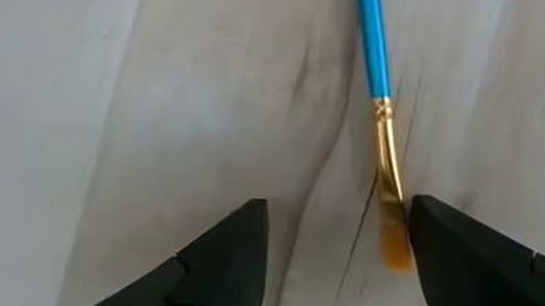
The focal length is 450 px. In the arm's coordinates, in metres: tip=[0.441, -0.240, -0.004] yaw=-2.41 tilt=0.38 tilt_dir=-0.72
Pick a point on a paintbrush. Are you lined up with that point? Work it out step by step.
Paintbrush: pixel (367, 13)
Where the gripper would land: (351, 221)
Gap right in the picture ≈ 0.004 m
Gap up in the picture ≈ 0.049 m
Picture right, in the arm's axes = (cos(yaw), sin(yaw)) = (cos(-2.41), sin(-2.41)) = (-0.744, -0.668)
Picture up, in the arm's axes = (-sin(yaw), cos(yaw)) = (0.668, -0.744)
Move = gap right * picture right + gap up * picture up = 0.004 * (-0.744, -0.668) + 0.049 * (0.668, -0.744) = (0.030, -0.039) m
New position = tip + move = (0.441, -0.240) + (0.030, -0.039) = (0.471, -0.279) m
Distance to move = sqrt(0.030^2 + (-0.039)^2) = 0.049 m
Lined up (within 0.02 m)? 0.049 >= 0.02, so no
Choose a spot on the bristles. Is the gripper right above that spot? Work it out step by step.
Bristles: pixel (393, 239)
Where the gripper would land: (351, 221)
Gap right in the picture ≈ 0.011 m
Gap up in the picture ≈ -0.004 m
Picture right, in the arm's axes = (cos(yaw), sin(yaw)) = (cos(-2.41), sin(-2.41)) = (-0.744, -0.668)
Picture up, in the arm's axes = (-sin(yaw), cos(yaw)) = (0.668, -0.744)
Move = gap right * picture right + gap up * picture up = 0.011 * (-0.744, -0.668) + (-0.004) * (0.668, -0.744) = (-0.011, -0.004) m
New position = tip + move = (0.441, -0.240) + (-0.011, -0.004) = (0.430, -0.244) m
Distance to move = sqrt((-0.011)^2 + (-0.004)^2) = 0.012 m
Lined up (within 0.02 m)? 0.012 < 0.02, so yes
